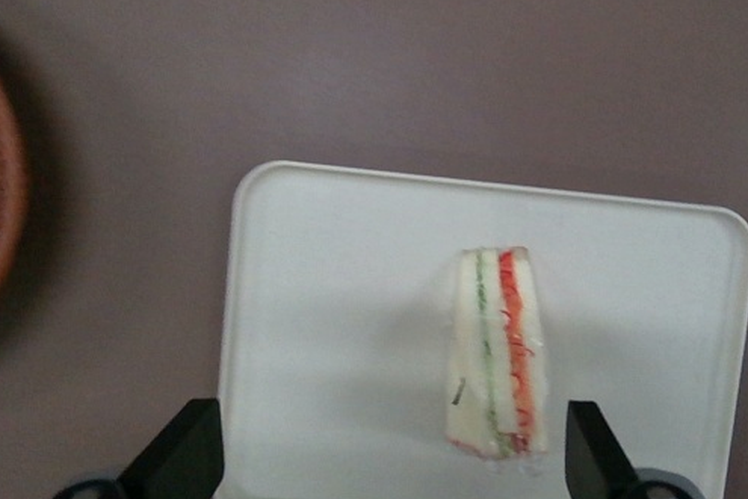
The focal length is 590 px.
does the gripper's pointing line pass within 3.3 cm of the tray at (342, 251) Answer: No
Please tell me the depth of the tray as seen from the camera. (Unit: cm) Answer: 41.8
